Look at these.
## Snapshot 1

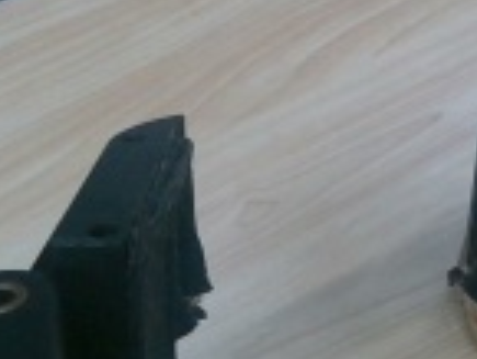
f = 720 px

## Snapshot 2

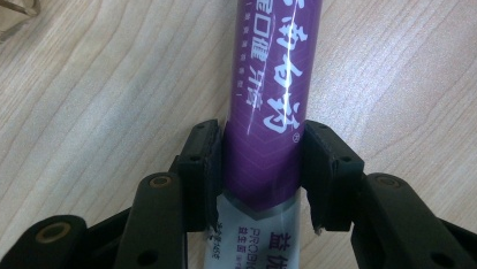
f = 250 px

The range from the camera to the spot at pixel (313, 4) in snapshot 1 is 15 inches.
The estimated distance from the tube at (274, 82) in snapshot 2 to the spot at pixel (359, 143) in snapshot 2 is 2 inches.
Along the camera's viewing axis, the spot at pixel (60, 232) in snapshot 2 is 2 inches out.
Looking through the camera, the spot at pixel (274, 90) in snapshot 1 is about 14 inches away.
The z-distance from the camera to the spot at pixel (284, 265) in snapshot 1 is 13 inches.
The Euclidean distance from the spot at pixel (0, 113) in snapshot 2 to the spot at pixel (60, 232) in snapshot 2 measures 3 inches.
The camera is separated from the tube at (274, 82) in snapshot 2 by 3 inches.
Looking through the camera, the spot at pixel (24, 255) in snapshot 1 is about 13 inches away.
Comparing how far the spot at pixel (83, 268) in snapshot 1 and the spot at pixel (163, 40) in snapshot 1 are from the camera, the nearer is the spot at pixel (83, 268) in snapshot 1.
